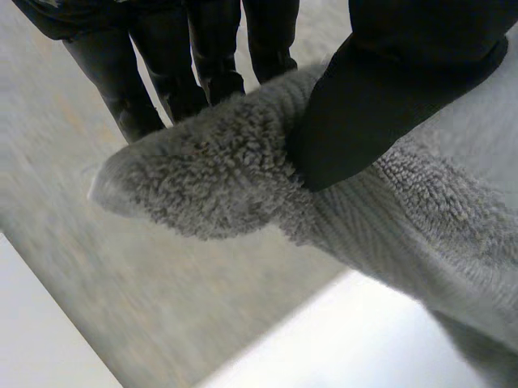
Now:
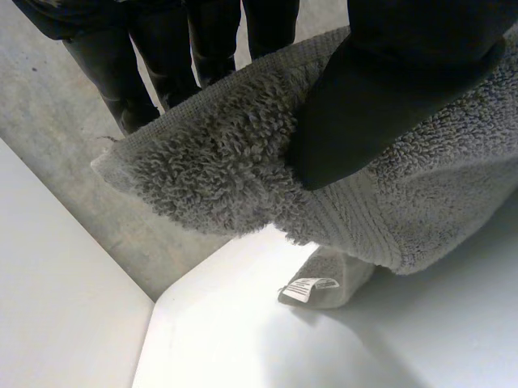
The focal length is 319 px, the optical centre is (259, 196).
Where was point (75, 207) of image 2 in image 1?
[84, 324]
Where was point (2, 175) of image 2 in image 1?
[21, 302]
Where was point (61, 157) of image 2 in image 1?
[77, 274]
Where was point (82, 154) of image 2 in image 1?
[98, 272]
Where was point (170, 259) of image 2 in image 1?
[174, 376]
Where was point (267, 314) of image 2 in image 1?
out of view
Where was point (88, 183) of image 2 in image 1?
[100, 300]
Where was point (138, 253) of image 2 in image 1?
[142, 371]
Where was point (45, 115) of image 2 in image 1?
[67, 235]
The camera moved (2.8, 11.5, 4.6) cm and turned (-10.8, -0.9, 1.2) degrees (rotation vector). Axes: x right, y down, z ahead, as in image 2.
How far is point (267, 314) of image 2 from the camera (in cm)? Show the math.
Same point in image 1: out of view, so can't triangulate
Depth ≈ 35.6 cm
